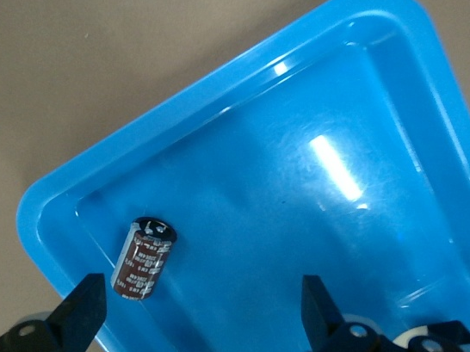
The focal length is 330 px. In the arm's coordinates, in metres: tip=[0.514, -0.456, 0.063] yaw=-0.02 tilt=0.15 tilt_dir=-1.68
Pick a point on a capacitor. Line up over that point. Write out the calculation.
Capacitor: pixel (150, 238)
Going straight down, the gripper lands at: (210, 235)
Error right in the picture ≈ -0.034 m
Error up in the picture ≈ 0.011 m
Picture right, in the arm's axes = (cos(yaw), sin(yaw)) = (cos(-0.02), sin(-0.02)) = (1.000, -0.020)
Picture up, in the arm's axes = (-sin(yaw), cos(yaw)) = (0.020, 1.000)
Move = error right * picture right + error up * picture up = -0.034 * (1.000, -0.020) + 0.011 * (0.020, 1.000) = (-0.034, 0.012) m
Target = tip + move = (0.514, -0.456) + (-0.034, 0.012) = (0.480, -0.444) m
Distance to move = sqrt((-0.034)^2 + 0.012^2) = 0.036 m
Already lined up (within 0.02 m)? 0.036 >= 0.02, so no
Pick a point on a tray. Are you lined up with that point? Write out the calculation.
Tray: pixel (324, 155)
Going straight down, the gripper lands at: (210, 235)
Error right in the picture ≈ 0.074 m
Error up in the picture ≈ 0.055 m
Picture right, in the arm's axes = (cos(yaw), sin(yaw)) = (cos(-0.02), sin(-0.02)) = (1.000, -0.020)
Picture up, in the arm's axes = (-sin(yaw), cos(yaw)) = (0.020, 1.000)
Move = error right * picture right + error up * picture up = 0.074 * (1.000, -0.020) + 0.055 * (0.020, 1.000) = (0.075, 0.054) m
Target = tip + move = (0.514, -0.456) + (0.075, 0.054) = (0.589, -0.402) m
Distance to move = sqrt(0.075^2 + 0.054^2) = 0.092 m
Lined up (within 0.02 m)? 0.092 >= 0.02, so no
